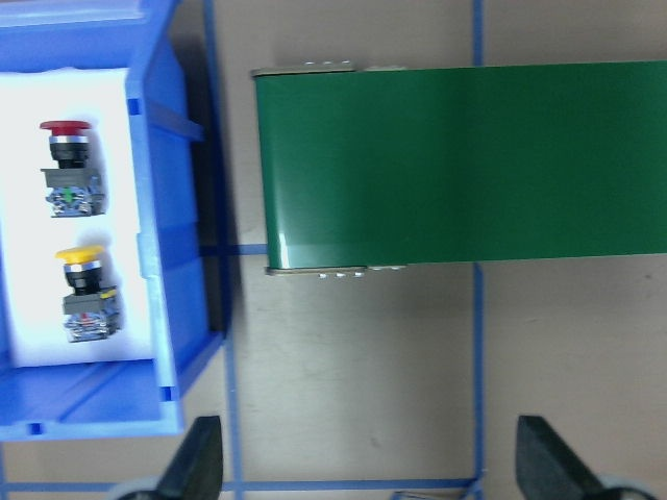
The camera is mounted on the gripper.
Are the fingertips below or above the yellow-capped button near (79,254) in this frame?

below

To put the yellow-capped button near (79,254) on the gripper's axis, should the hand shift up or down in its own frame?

up

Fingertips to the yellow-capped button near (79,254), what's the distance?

33.5 centimetres

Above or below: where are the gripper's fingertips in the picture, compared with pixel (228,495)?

above

